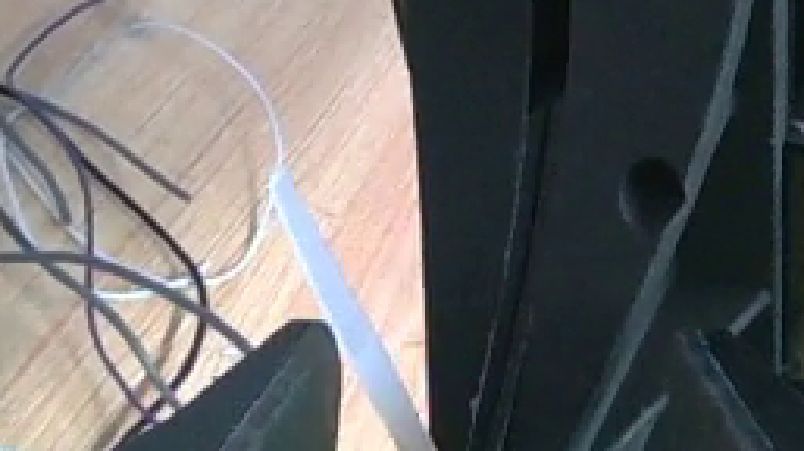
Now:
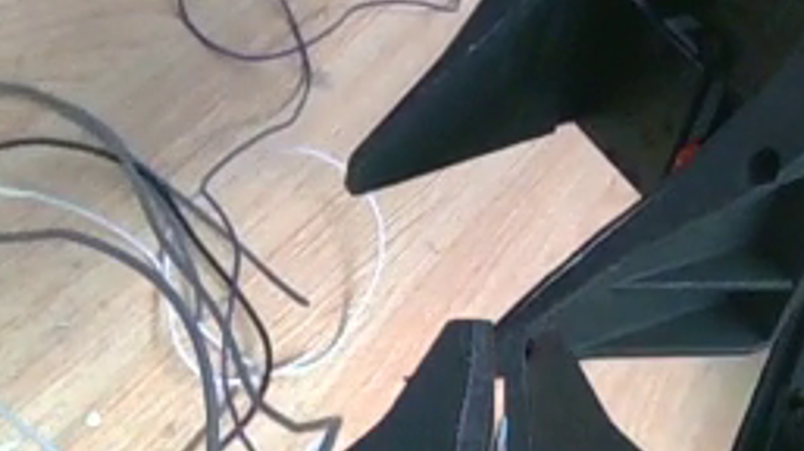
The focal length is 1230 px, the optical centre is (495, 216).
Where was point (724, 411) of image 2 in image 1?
hidden
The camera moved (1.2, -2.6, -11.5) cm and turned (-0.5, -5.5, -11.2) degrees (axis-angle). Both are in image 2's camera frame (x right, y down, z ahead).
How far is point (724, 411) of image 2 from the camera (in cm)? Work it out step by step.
In image 1: hidden, so can't triangulate
Depth ≈ 61.9 cm
